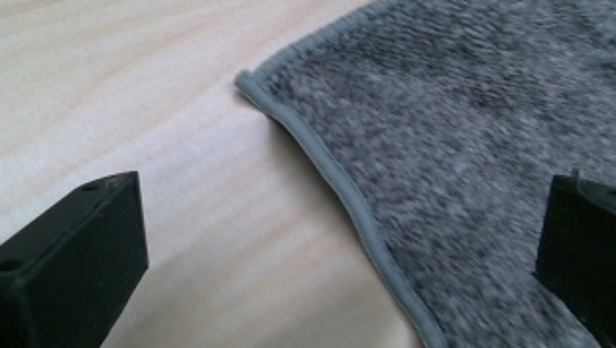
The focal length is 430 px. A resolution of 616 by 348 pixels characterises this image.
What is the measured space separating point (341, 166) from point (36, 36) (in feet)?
0.341

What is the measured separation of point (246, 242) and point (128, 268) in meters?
0.041

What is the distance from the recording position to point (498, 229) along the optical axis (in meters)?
0.140

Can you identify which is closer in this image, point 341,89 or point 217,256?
point 217,256

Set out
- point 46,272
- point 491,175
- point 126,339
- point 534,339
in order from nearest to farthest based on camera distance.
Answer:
point 46,272
point 126,339
point 534,339
point 491,175

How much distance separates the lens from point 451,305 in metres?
0.126

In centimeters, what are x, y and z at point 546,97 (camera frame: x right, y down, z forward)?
(9.4, -3.0, 16.9)

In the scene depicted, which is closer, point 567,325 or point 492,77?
point 567,325

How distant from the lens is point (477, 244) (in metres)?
0.136

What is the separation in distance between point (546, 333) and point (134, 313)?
4.64 inches

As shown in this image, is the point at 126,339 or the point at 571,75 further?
the point at 571,75

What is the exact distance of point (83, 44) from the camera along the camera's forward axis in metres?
0.134

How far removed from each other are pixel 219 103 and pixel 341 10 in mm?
64

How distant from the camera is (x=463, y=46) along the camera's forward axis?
167 millimetres

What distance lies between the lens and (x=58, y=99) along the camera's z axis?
0.410 feet

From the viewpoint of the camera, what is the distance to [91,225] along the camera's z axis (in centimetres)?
7.1

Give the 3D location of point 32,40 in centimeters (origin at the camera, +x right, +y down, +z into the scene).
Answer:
(-8.6, -4.2, 13.1)

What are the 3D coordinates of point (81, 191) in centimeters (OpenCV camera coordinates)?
(-4.3, 0.3, 8.0)

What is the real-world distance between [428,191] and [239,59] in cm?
7.7

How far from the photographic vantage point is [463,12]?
17.1 centimetres

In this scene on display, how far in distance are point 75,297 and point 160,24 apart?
104 millimetres

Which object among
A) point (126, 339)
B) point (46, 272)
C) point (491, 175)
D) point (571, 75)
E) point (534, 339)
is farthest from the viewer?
point (571, 75)

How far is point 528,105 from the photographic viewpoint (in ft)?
0.543
